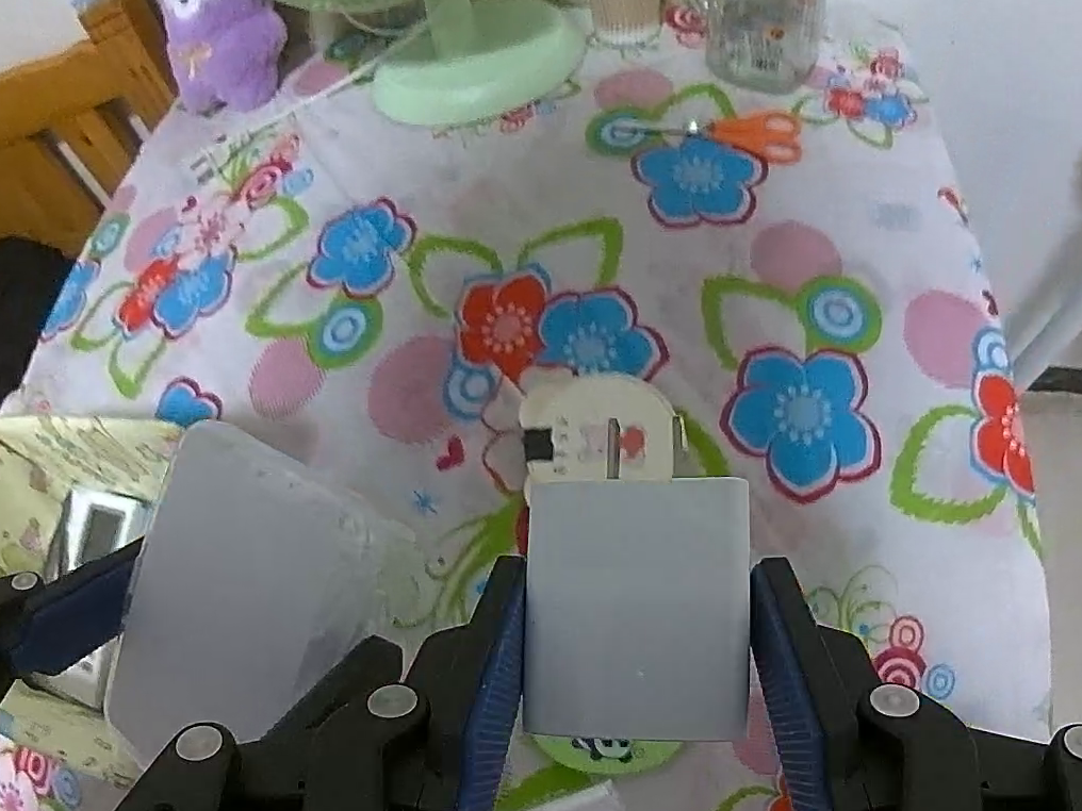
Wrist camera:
**How far should the jaws open to grab the grey plug-in charger block (cm)? Roughly is fine.**
4

**What's the distance to the purple plush at [223, 31] from the camera position (cm)? Roughly is fine.**
40

